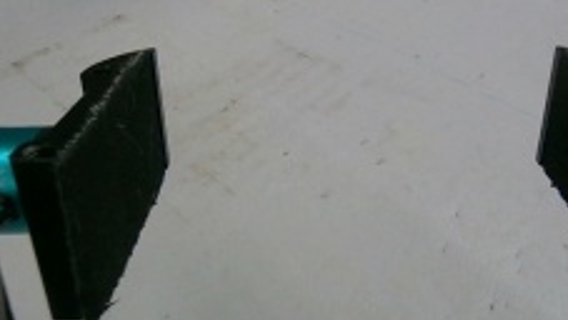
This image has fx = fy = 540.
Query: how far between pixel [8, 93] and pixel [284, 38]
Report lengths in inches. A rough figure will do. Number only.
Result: 6
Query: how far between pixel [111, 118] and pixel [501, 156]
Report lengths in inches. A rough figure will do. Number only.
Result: 8
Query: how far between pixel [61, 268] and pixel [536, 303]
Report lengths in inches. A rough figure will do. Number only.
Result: 7
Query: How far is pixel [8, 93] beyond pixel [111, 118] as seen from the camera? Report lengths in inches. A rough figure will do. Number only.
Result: 8
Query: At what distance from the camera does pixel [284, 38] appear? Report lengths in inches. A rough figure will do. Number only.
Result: 13
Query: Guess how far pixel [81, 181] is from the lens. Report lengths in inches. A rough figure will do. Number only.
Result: 3
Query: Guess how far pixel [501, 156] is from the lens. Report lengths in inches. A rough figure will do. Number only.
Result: 10
